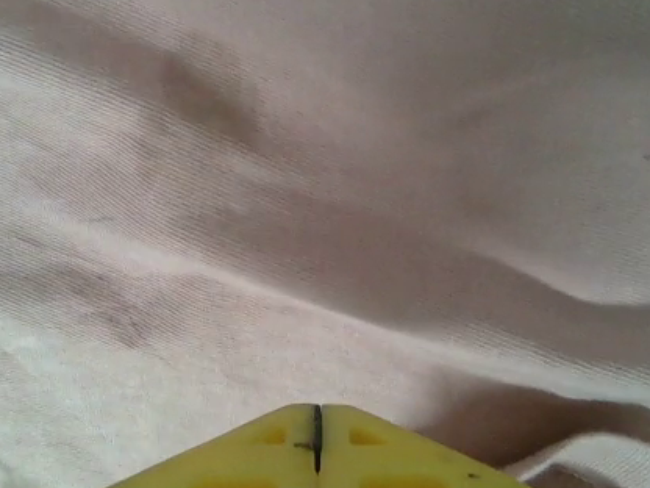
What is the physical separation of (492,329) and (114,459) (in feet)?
0.32

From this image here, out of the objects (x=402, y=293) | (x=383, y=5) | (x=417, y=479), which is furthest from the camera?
(x=402, y=293)

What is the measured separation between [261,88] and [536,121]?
0.159 ft

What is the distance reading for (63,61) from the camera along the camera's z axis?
0.358 ft

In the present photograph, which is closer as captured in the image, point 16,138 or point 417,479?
point 417,479

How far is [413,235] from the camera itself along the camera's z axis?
118 mm

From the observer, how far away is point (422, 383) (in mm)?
134

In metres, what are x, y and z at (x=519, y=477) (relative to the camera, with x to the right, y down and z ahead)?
(0.040, 0.048, 0.131)

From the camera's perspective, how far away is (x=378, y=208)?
0.382ft

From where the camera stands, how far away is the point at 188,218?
0.398ft

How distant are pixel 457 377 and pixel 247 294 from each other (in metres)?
0.05

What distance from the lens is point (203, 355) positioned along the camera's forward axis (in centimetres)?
13.7

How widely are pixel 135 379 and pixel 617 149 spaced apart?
111mm

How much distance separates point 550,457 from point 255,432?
75mm

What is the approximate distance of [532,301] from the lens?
12.2 cm

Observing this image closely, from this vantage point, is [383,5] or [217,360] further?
[217,360]

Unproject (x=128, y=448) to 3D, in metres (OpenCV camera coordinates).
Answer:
(-0.048, 0.050, 0.152)

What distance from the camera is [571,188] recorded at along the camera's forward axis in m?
0.11

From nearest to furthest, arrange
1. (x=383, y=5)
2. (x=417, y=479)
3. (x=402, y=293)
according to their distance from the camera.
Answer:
(x=417, y=479) < (x=383, y=5) < (x=402, y=293)

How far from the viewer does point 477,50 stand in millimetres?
101

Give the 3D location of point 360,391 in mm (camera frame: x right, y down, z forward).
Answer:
(8, 32, 137)

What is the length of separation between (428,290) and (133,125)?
65mm
